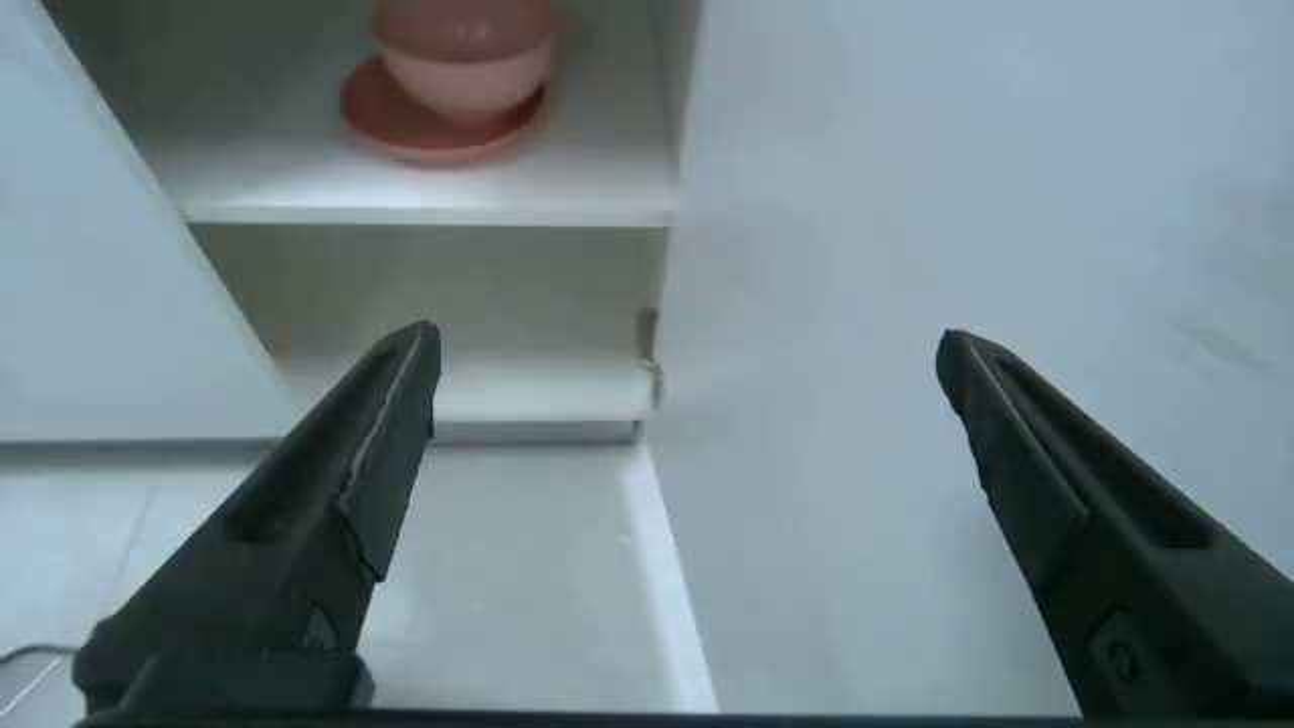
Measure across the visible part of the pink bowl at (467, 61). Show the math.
Physical size ≈ 12.5 cm
Endpoints: (385, 61), (548, 61)
Size in pixels = 548 − 385 = 163 px
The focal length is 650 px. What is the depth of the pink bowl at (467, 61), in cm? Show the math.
Distance from the camera = focal length × physical size ÷ size in pixels = 650 × 12.5 ÷ 163 = 49.8 cm
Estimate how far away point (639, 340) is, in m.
0.75
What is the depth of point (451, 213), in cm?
49.2
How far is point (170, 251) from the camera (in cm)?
47.6
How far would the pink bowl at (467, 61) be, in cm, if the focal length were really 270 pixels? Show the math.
Distance from the camera = focal length × physical size ÷ size in pixels = 270 × 12.5 ÷ 163 = 20.7 cm
